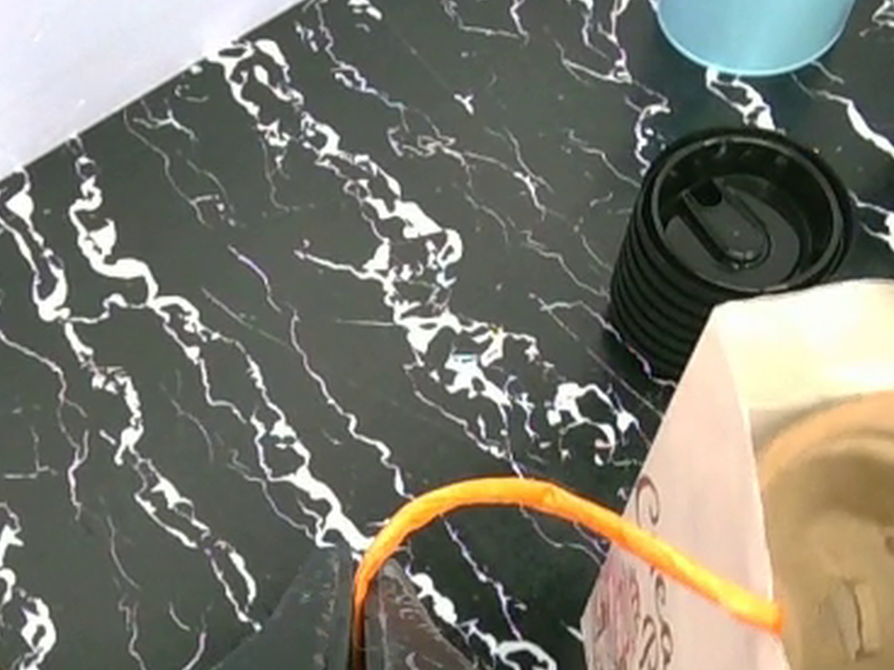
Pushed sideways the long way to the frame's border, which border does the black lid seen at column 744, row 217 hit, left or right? Left.
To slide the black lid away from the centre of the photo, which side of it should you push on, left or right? Left.
